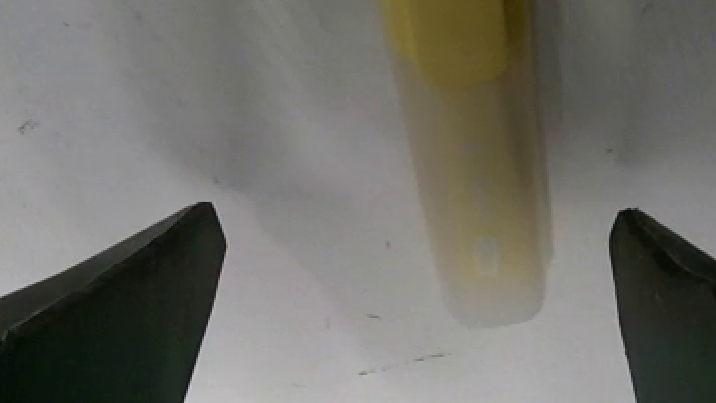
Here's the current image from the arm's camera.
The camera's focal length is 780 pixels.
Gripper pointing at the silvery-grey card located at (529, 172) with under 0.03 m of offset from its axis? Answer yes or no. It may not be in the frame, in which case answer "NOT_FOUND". NOT_FOUND
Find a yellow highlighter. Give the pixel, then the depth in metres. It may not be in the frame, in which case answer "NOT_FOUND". (451, 26), 0.12 m
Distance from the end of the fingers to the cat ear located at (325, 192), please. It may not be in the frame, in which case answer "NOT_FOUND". NOT_FOUND
